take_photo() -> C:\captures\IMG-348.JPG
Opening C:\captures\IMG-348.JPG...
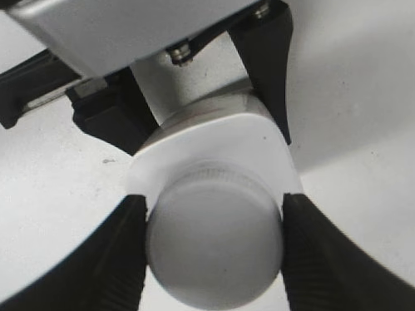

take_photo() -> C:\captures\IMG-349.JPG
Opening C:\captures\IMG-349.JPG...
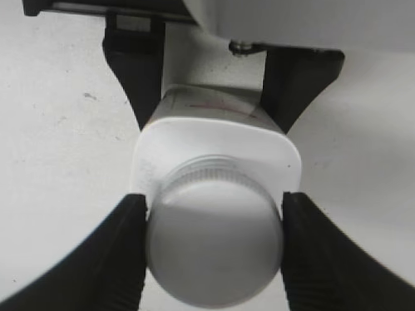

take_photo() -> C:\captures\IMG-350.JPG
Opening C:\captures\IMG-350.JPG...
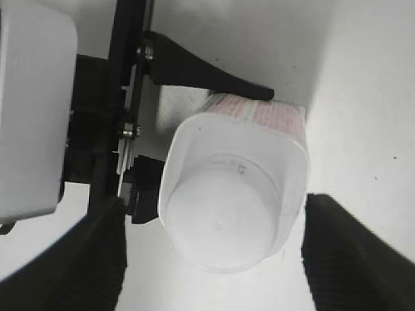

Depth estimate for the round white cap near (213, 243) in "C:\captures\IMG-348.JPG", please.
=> ~10.5 centimetres
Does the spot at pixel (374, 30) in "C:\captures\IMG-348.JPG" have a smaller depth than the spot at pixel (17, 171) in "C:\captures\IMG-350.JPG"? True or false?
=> false
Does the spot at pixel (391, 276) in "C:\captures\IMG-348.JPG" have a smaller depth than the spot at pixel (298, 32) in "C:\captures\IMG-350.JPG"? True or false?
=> true
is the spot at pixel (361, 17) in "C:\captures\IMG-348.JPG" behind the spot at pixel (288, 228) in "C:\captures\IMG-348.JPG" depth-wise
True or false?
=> true
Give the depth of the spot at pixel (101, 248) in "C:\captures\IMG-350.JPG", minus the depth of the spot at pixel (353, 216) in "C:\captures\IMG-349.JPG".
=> -14.4 centimetres
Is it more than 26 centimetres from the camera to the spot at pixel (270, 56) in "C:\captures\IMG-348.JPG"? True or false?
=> false
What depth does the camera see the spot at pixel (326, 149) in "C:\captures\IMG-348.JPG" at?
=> ~22.7 centimetres
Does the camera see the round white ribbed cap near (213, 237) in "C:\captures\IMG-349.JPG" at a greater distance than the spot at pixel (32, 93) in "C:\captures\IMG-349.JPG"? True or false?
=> false
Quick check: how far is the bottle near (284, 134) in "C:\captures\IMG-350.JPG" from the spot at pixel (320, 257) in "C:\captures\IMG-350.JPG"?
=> ~6.2 centimetres
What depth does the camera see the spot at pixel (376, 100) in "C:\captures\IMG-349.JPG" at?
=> ~22.7 centimetres
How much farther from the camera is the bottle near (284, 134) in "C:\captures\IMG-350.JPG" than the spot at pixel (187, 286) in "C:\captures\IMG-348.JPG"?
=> 4.8 centimetres
